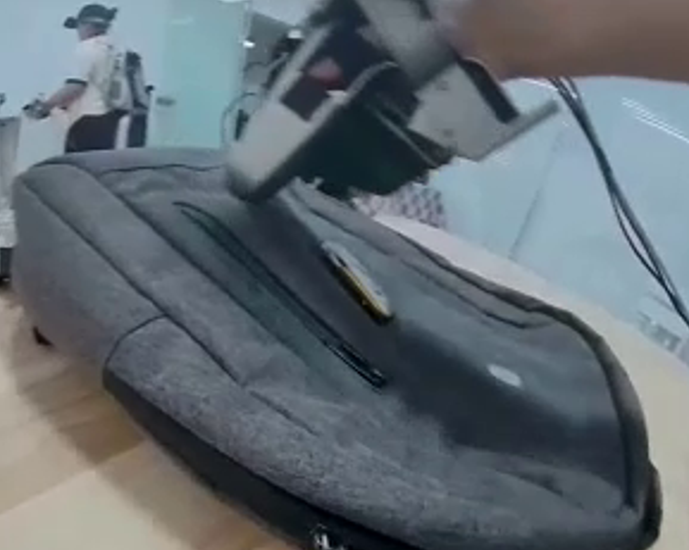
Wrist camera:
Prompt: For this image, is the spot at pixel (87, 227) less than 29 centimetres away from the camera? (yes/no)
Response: Yes.

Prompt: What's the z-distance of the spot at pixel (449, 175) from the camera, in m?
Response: Close to 2.479 metres.

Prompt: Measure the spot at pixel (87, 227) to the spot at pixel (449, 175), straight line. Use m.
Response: approx 2.530 metres

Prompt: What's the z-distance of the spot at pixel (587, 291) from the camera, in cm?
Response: Somewhere near 202.2 centimetres.

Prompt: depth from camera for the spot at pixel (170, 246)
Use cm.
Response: It's about 19.7 centimetres away.

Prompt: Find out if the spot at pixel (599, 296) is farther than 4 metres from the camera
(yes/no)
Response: No.

